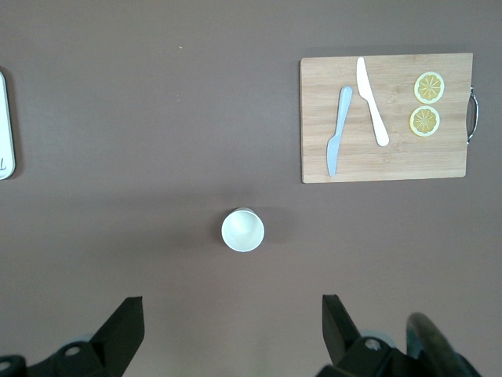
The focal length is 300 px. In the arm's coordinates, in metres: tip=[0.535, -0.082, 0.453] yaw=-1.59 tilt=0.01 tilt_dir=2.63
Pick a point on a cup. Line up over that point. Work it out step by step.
Cup: at (243, 229)
Going straight down, the gripper lands at: (246, 190)
Error right in the picture ≈ -0.008 m
Error up in the picture ≈ -0.073 m
Picture right, in the arm's axes = (cos(yaw), sin(yaw)) = (cos(-1.59), sin(-1.59)) = (-0.019, -1.000)
Picture up, in the arm's axes = (-sin(yaw), cos(yaw)) = (1.000, -0.019)
Move = error right × picture right + error up × picture up = -0.008 × (-0.019, -1.000) + (-0.073) × (1.000, -0.019) = (-0.073, 0.009) m
Target = tip + move = (0.535, -0.082) + (-0.073, 0.009) = (0.462, -0.073) m
Distance to move = √((-0.073)² + 0.009²) = 0.074 m
Lined up before moving (within 0.02 m)? 0.074 ≥ 0.02, so no
